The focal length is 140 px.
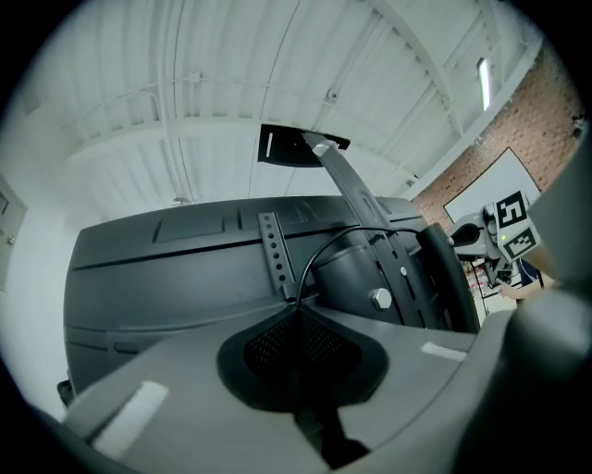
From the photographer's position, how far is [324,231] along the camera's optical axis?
0.28 m

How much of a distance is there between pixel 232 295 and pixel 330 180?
2.27 metres

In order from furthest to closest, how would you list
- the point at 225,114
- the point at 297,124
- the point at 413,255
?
the point at 297,124
the point at 225,114
the point at 413,255

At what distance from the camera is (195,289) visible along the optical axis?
0.512 ft

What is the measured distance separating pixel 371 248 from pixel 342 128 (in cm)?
181.8

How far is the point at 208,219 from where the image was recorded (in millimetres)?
228

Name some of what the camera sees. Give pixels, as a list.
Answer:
- thin black cable (311, 259)

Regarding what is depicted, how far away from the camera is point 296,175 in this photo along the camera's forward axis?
1.83 metres

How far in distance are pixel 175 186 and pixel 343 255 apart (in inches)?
78.63

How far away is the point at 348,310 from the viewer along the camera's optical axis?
0.08m

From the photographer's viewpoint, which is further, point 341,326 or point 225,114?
point 225,114

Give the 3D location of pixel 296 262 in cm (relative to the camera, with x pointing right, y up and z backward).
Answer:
(-0.1, -3.8, -21.1)

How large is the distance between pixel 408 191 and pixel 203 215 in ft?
13.67

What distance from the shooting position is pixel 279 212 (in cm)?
27.9

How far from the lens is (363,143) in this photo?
63.72 inches

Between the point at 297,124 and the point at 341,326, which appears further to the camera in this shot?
the point at 297,124

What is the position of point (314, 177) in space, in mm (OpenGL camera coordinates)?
(264, 891, -1968)

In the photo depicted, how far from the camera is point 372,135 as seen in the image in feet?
5.00
